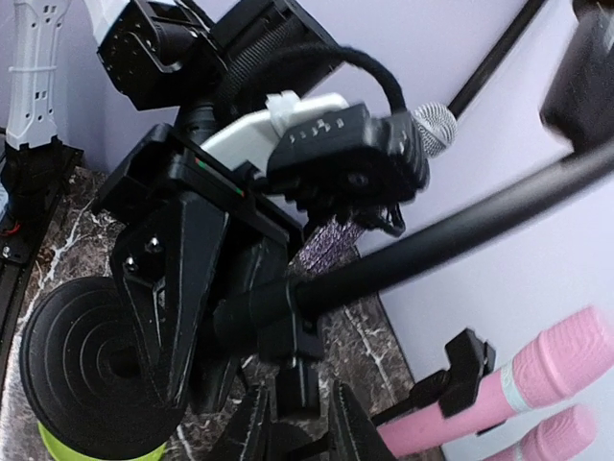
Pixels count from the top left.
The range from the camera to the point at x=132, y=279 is 0.13 m.
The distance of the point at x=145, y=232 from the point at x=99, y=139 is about 0.58 m.
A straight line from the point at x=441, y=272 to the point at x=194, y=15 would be 0.66 m long.
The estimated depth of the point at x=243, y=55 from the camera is 0.16 m.
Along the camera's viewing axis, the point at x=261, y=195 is 0.16 m out.
